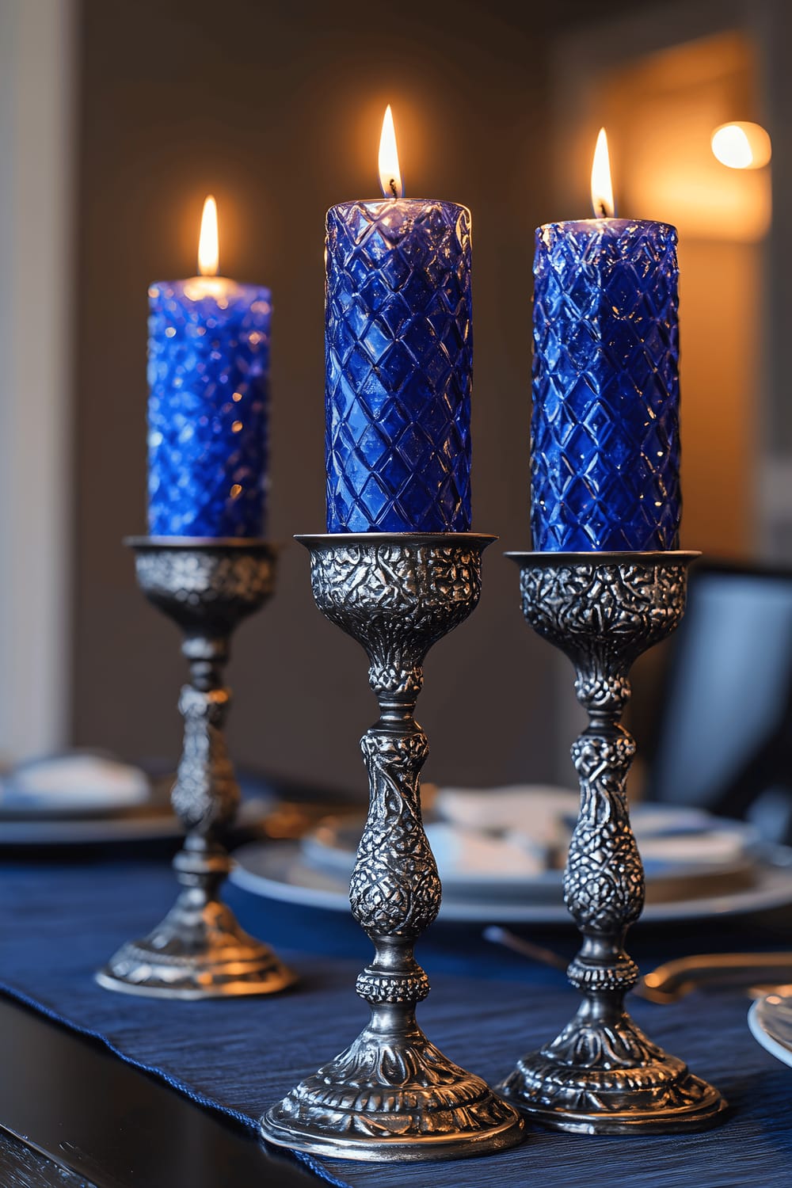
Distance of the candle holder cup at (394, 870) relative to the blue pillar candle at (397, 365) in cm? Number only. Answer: 17.8
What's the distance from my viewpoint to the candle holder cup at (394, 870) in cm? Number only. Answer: 81.2
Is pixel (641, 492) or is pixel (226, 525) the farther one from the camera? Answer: pixel (226, 525)
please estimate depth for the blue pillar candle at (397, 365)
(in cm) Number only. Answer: 80.0
